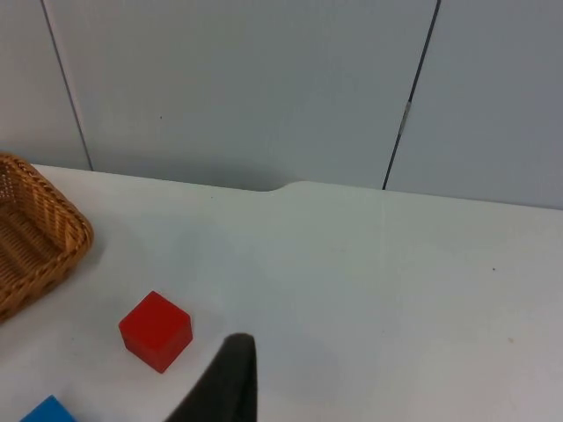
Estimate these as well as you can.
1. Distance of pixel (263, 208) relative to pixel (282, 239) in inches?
About 2.2 inches, straight-line.
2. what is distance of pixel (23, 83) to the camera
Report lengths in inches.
Somewhere near 25.4 inches.
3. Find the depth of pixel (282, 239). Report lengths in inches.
25.8 inches or so.
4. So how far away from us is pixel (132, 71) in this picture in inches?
Its depth is about 24.1 inches.
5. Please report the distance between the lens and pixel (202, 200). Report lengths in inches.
Its depth is about 27.2 inches.
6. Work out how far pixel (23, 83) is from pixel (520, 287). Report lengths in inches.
approx 24.9 inches
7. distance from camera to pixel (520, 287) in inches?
Looks like 24.6 inches.
